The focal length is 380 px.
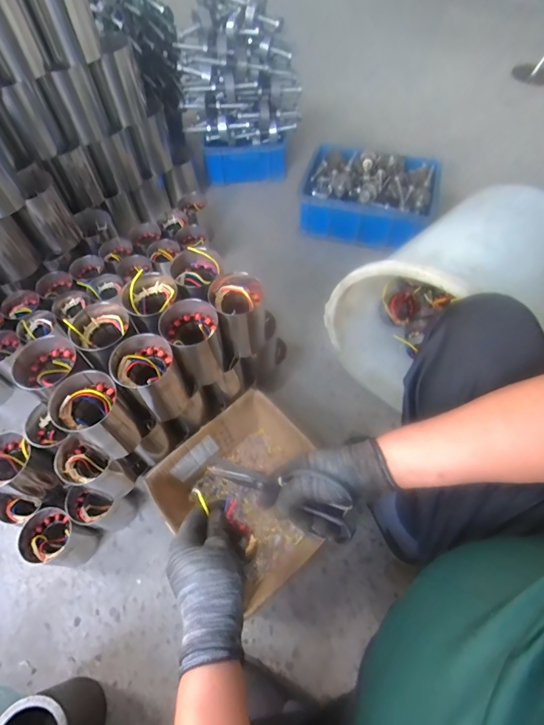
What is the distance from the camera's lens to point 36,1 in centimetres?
74.8

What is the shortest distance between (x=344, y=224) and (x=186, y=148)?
589mm

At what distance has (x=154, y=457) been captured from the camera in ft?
2.352

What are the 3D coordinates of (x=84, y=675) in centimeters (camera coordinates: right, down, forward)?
(-32.6, 54.4, 66.1)

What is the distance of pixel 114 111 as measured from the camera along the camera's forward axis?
0.959 metres

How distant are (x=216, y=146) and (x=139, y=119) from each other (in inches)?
11.04

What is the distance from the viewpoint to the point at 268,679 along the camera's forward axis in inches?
24.84

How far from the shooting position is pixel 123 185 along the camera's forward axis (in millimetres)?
1103

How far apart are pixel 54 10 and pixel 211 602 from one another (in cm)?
109.2

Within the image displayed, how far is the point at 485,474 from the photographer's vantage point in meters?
0.379

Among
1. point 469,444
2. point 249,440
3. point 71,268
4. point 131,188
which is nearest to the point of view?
point 469,444

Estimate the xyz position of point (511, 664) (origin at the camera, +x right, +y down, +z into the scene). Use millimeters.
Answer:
(157, 199, 249)

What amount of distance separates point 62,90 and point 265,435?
916 mm

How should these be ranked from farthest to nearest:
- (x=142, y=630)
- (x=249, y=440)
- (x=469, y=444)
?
(x=249, y=440) > (x=142, y=630) > (x=469, y=444)

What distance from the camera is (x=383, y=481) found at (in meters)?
0.404

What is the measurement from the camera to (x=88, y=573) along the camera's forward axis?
745mm

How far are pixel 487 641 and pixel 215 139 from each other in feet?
4.409

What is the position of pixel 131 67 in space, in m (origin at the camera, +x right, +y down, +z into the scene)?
(-0.339, -0.714, 0.919)

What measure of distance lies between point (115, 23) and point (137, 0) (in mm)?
92

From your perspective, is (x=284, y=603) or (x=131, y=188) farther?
(x=131, y=188)

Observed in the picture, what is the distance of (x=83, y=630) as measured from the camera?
696mm

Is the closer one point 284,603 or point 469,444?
point 469,444

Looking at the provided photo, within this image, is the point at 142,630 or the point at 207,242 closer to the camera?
the point at 142,630
